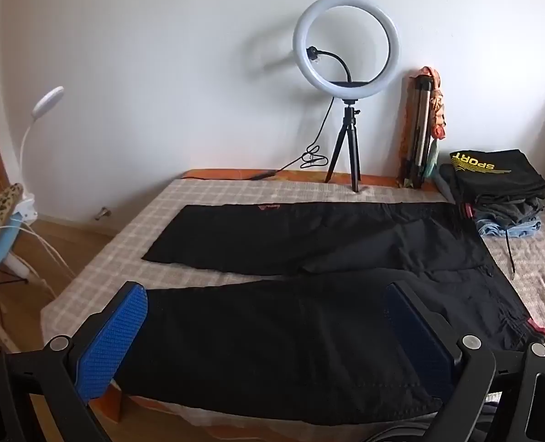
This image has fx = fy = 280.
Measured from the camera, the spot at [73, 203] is 1162 mm away.
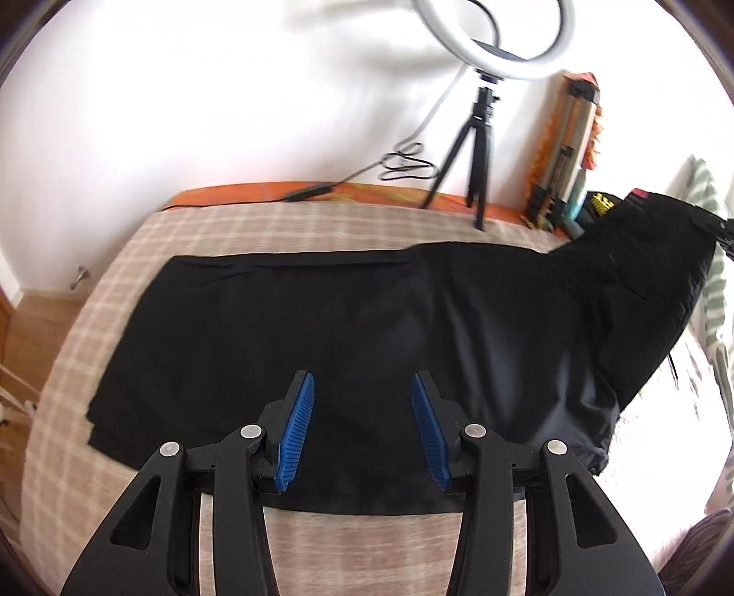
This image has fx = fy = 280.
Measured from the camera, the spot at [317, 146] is 401 mm away.
